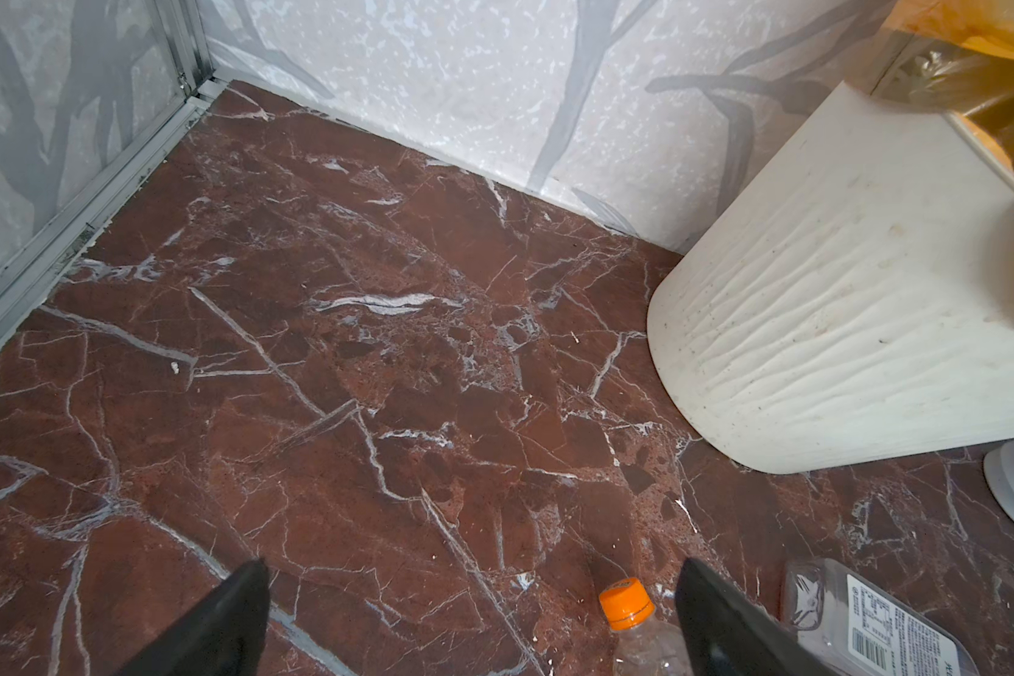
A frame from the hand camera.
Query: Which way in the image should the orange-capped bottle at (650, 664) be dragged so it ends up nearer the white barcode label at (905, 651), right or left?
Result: right
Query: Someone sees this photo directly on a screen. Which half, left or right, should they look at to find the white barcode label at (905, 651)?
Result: right
